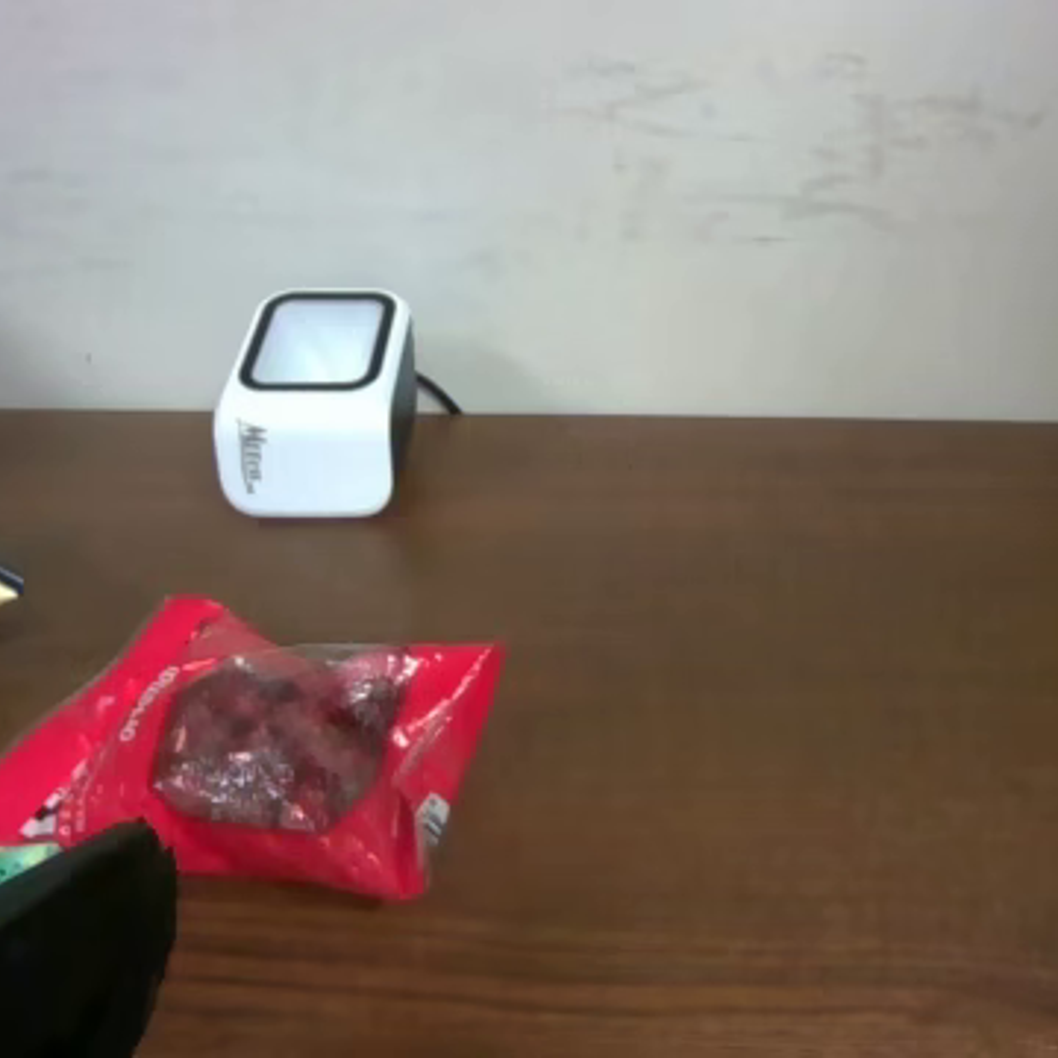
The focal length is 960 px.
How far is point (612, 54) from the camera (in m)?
0.52
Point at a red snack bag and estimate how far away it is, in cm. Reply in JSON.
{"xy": [286, 753], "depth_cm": 28.9}
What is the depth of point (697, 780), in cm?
33.9
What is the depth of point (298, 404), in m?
0.48
